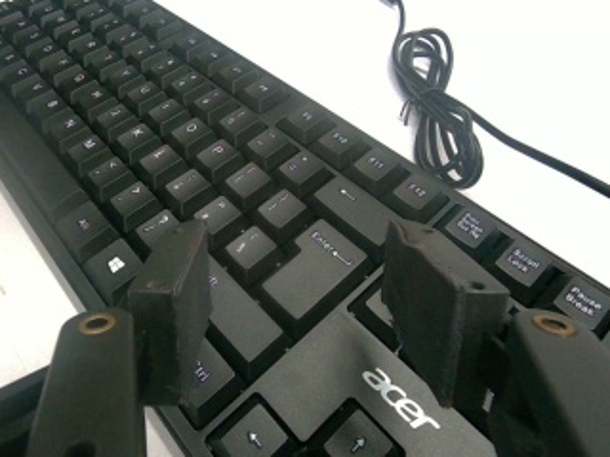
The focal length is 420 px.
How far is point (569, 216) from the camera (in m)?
0.169
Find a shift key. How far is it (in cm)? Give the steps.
Location: (315, 280)
Edge pixels: (273, 314), (347, 240)
Span in pixels = √((347 - 273)² + (314 - 240)²) = 105 px
True span ≈ 3.5 cm
Depth = focal length × true span / span in pixels = 420 × 3.5 / 105 = 14.0 cm
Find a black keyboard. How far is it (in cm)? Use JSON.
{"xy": [142, 134], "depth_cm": 17.7}
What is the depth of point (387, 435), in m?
0.110
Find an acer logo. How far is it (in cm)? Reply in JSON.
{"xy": [408, 408], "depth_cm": 11.3}
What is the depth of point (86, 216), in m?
0.154
